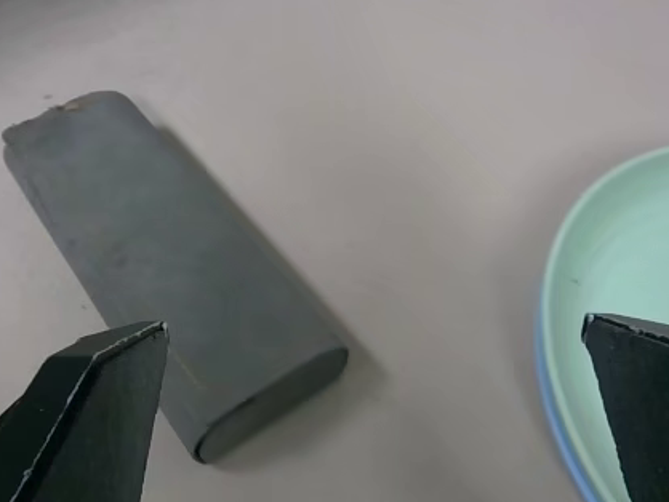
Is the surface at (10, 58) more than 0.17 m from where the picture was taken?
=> yes
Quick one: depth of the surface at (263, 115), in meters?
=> That's 0.295 m.
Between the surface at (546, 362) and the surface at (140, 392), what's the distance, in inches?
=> Somewhere around 5.7 in.
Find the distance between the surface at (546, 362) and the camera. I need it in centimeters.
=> The camera is 19.8 cm from the surface at (546, 362).
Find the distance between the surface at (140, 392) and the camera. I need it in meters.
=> I'd estimate 0.091 m.
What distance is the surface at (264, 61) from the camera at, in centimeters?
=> It's 31.7 cm away.
